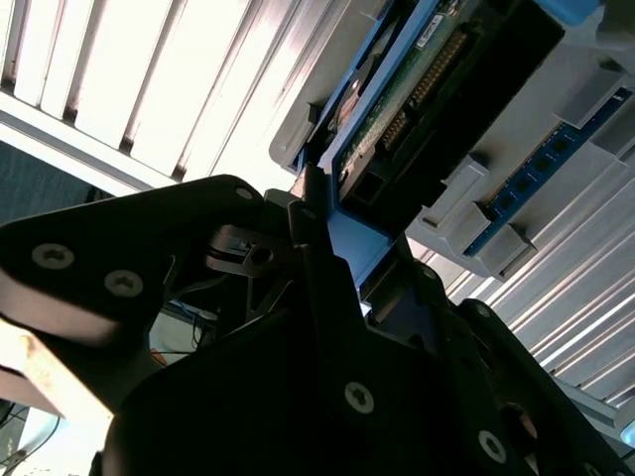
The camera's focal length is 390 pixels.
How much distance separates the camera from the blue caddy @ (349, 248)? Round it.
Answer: 13 cm
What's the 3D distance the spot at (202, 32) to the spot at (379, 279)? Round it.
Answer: 19 cm
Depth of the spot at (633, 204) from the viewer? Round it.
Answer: 29 cm
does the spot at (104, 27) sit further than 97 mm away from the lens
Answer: yes
